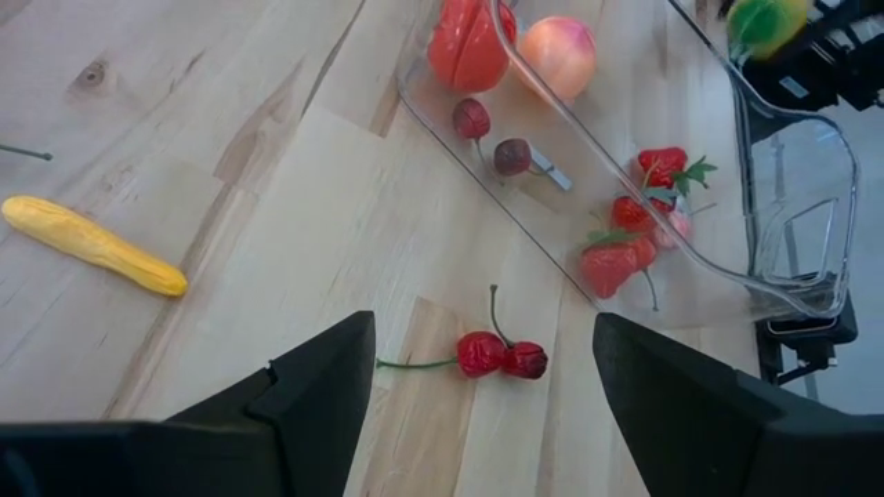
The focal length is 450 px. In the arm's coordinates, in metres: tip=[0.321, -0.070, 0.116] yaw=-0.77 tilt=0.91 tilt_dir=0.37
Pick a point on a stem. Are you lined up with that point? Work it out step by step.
Stem: at (511, 345)
Spot straight below the gripper: (350, 393)
Gap right in the picture ~ 0.082 m
Gap up in the picture ~ 0.028 m
Picture right, in the arm's axes = (cos(yaw), sin(yaw)) = (cos(-0.77), sin(-0.77)) = (0.718, -0.696)
Picture up, in the arm's axes = (-sin(yaw), cos(yaw)) = (0.696, 0.718)
Move = gap right * picture right + gap up * picture up = 0.082 * (0.718, -0.696) + 0.028 * (0.696, 0.718) = (0.078, -0.037) m
Goal = tip + move = (0.321, -0.070) + (0.078, -0.037) = (0.399, -0.107) m
Distance to move = sqrt(0.078**2 + (-0.037)**2) = 0.086 m
Lined up (within 0.02 m)? 0.086 >= 0.02, so no
